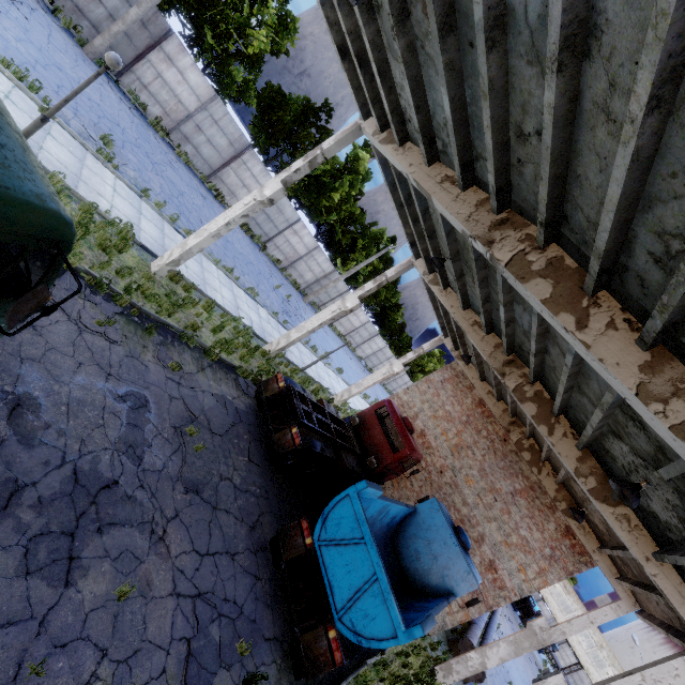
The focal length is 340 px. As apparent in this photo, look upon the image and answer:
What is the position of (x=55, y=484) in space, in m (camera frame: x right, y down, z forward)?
(-4.35, 2.14, 5.18)

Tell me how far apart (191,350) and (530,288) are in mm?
9080

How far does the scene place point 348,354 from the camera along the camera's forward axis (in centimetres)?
3631

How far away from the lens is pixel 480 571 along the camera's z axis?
1489cm

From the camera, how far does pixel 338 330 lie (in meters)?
37.3

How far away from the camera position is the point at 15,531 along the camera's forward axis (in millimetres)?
4480

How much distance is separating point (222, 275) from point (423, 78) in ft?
39.7

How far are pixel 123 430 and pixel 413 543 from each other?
976 centimetres

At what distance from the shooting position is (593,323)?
4.68m

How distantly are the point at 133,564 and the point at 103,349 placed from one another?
4.27 m

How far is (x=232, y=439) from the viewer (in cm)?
980

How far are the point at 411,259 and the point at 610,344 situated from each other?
10.6 m

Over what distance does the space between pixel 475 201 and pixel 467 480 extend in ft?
46.9

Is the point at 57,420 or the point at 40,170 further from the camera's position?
the point at 57,420

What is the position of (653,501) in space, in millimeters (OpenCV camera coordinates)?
(6266, 3203, 6902)

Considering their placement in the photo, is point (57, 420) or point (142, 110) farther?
point (142, 110)

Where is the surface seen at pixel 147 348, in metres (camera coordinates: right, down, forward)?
(-4.92, 0.15, 8.63)

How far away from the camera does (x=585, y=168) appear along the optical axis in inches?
163

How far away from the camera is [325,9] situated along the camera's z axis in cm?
755

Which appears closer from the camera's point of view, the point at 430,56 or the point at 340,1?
the point at 430,56

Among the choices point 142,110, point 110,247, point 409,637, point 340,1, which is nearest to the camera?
point 409,637

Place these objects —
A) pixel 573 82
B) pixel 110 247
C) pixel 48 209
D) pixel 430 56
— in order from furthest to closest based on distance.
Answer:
pixel 110 247 > pixel 430 56 > pixel 573 82 > pixel 48 209

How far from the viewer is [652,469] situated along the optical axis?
627 centimetres
